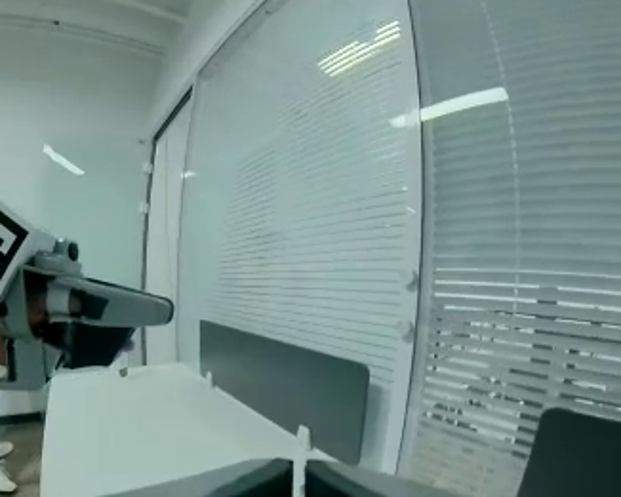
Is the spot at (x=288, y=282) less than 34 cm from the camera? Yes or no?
no
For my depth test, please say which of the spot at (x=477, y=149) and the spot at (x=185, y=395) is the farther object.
the spot at (x=185, y=395)
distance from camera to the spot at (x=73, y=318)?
~19.0 cm
